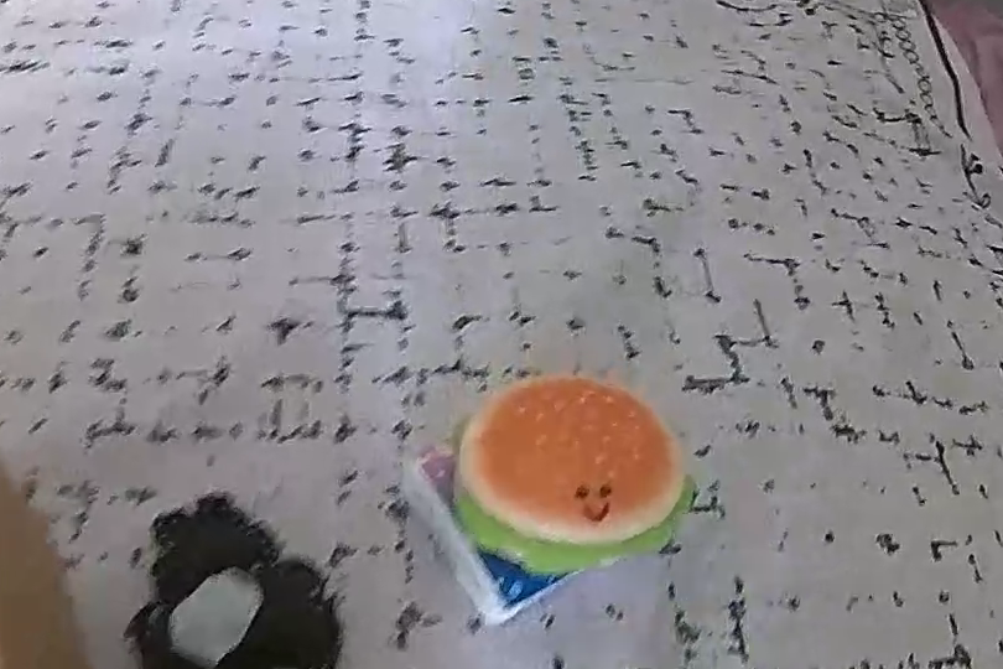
### width of the smiling burger plush at pixel (x=570, y=472)?
0.060m

### Who's closer to the camera, the smiling burger plush at pixel (x=570, y=472) or the patterned bedspread at pixel (x=218, y=192)?
the smiling burger plush

